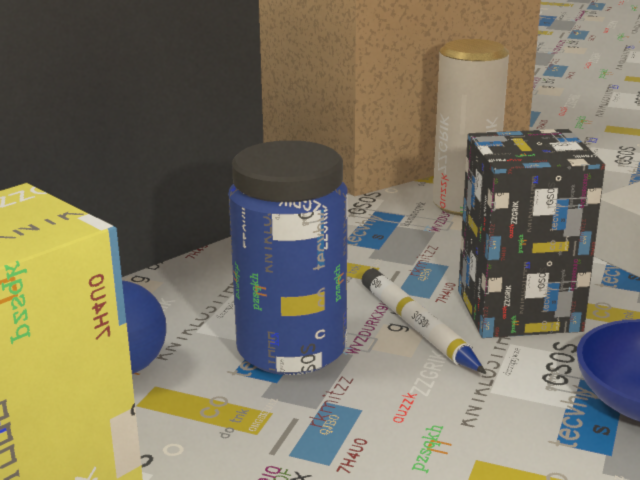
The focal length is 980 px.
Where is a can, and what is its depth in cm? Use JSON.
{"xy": [465, 110], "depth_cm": 75.4}
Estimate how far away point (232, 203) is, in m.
0.55
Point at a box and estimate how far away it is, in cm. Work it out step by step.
Position in the image: (528, 231)
Endpoints: (524, 335), (537, 130)
Size in pixels = √((537 − 524)² + (335 − 130)²) = 205 px
True size ≈ 13.1 cm
Depth = focal length × true size / size in pixels = 980 × 13.1 / 205 = 62.6 cm
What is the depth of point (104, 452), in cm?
40.0
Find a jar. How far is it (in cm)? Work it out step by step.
Position in the image: (289, 255)
Endpoints: (288, 140), (288, 374)
Size in pixels = 374 − 140 = 234 px
True size ≈ 13.8 cm
Depth = focal length × true size / size in pixels = 980 × 13.8 / 234 = 57.8 cm
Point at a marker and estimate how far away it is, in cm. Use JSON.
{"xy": [422, 320], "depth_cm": 61.9}
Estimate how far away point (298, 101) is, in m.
0.87
